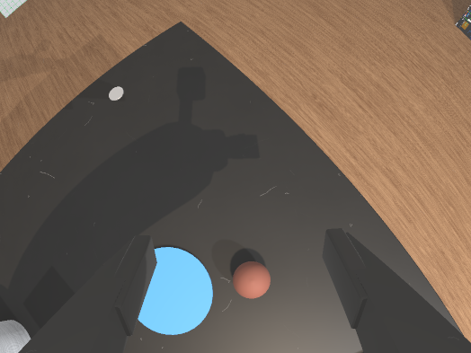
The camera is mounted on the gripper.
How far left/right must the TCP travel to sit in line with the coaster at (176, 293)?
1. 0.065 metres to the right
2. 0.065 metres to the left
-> 2
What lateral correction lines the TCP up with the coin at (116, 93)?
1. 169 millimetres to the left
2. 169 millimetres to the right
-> 1
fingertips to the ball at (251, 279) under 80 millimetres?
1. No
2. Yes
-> 1
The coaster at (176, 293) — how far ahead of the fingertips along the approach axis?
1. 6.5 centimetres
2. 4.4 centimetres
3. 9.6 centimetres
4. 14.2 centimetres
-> 4
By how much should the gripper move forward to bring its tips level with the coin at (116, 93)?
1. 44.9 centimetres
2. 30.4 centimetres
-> 2
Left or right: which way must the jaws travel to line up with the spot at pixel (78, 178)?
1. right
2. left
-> 2
